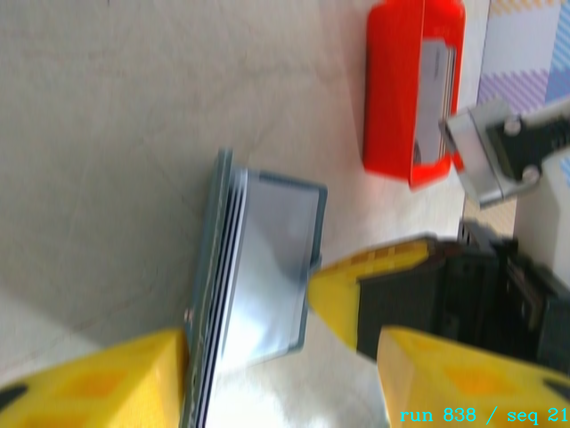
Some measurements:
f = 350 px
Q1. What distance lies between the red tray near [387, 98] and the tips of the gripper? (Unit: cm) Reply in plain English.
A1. Straight-line range from the fingertips to the red tray near [387, 98]: 19.6 centimetres.

